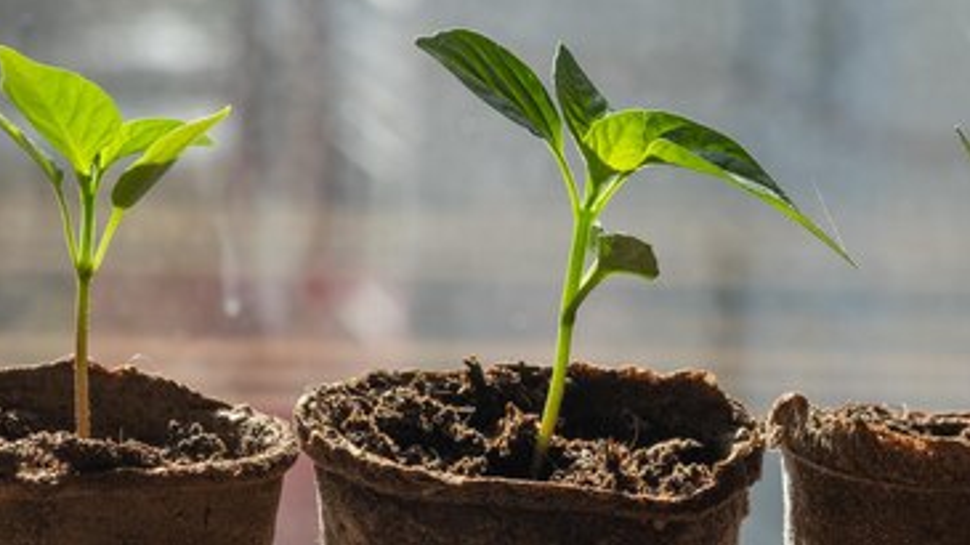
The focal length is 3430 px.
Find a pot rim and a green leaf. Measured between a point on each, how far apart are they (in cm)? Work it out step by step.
Pot rim: pixel (532, 490), depth ≈ 58.7 cm
Green leaf: pixel (692, 155), depth ≈ 59.8 cm
Offset in the image plane ≈ 6.4 cm
Depth offset = 59.8 − 58.7 = 1.1 cm
Distance = √(offset in the image plane² + depth offset²) = √(6.4² + 1.1²) = 6.5 cm
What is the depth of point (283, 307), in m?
0.804
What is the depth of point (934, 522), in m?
0.606
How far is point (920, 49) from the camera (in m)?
0.818
